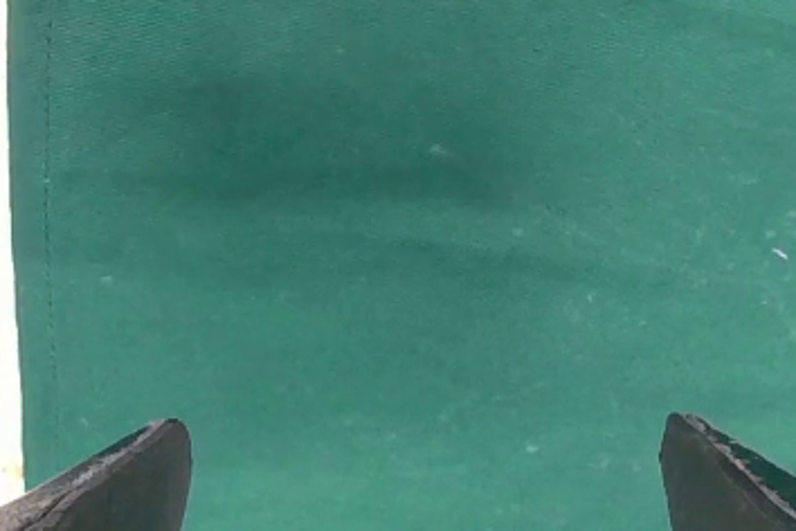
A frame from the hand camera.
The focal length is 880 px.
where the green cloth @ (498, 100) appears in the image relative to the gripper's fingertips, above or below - Above.
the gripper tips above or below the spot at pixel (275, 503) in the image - Above.
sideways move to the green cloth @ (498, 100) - Right 1.3 centimetres.
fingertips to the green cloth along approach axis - 6.2 centimetres.
